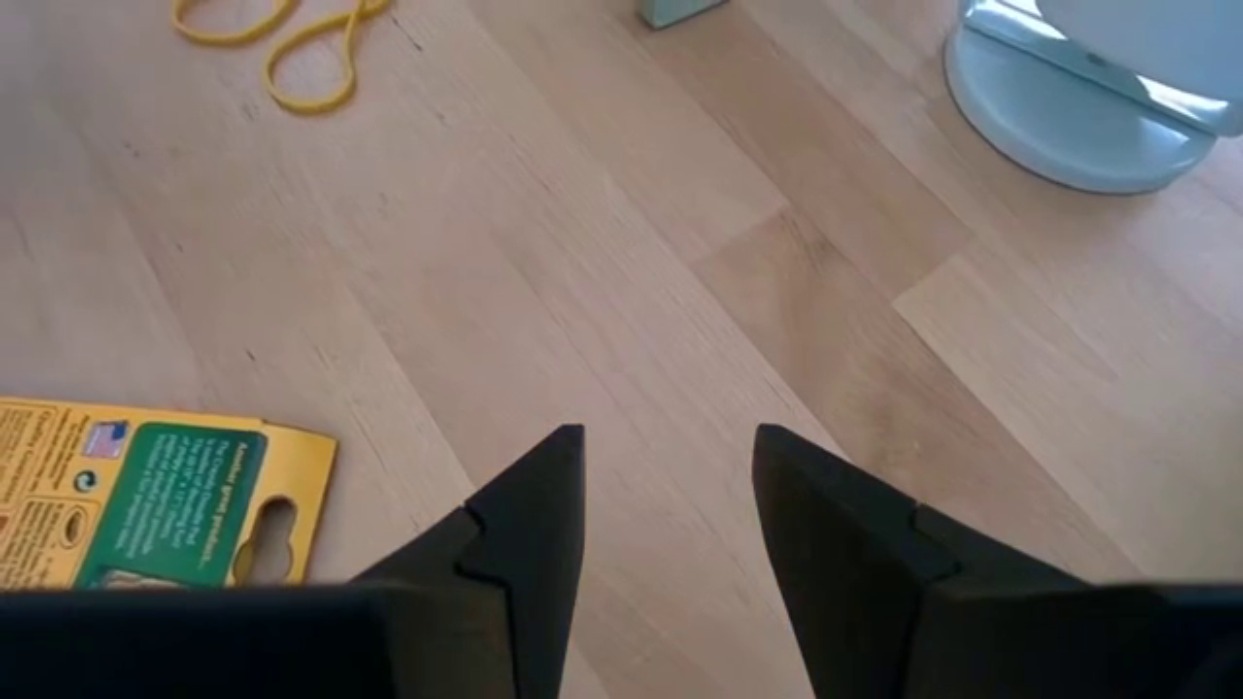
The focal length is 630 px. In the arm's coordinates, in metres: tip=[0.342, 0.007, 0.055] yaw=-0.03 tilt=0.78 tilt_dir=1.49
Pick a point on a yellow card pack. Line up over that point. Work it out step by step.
Yellow card pack: at (148, 494)
Where the gripper would land: (645, 520)
Gap right in the image: about -0.126 m
Gap up in the image: about 0.003 m
Image right, in the arm's axes = (cos(yaw), sin(yaw)) = (cos(-0.03), sin(-0.03)) = (1.000, -0.030)
Image up, in the arm's axes = (-sin(yaw), cos(yaw)) = (0.030, 1.000)
Move = gap right * image right + gap up * image up = -0.126 * (1.000, -0.030) + 0.003 * (0.030, 1.000) = (-0.126, 0.007) m
Goal = tip + move = (0.342, 0.007) + (-0.126, 0.007) = (0.216, 0.014) m
Length of the move = sqrt((-0.126)^2 + 0.007^2) = 0.126 m
Lined up before the move (within 0.02 m)? 0.126 >= 0.02, so no
